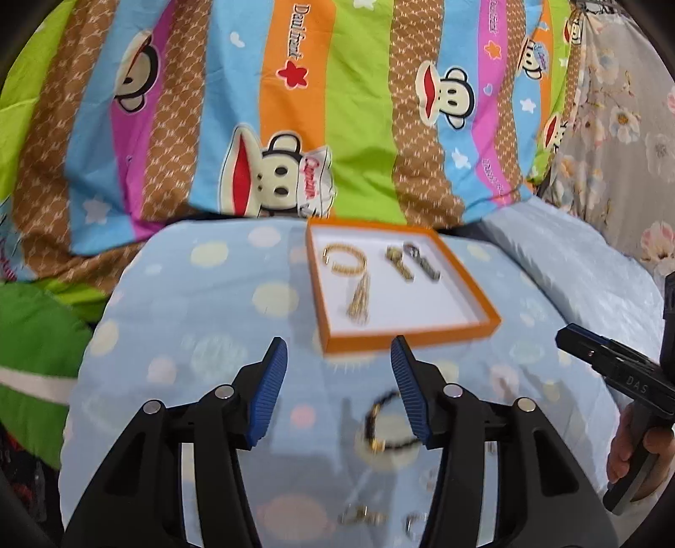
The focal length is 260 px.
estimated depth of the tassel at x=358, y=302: 27.8 centimeters
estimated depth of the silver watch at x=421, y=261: 36.6 centimeters
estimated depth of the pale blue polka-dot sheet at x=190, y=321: 22.5 centimeters
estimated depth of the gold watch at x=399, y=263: 35.6 centimeters
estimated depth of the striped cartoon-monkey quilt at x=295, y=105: 40.5 centimeters
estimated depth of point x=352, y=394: 20.1 centimeters
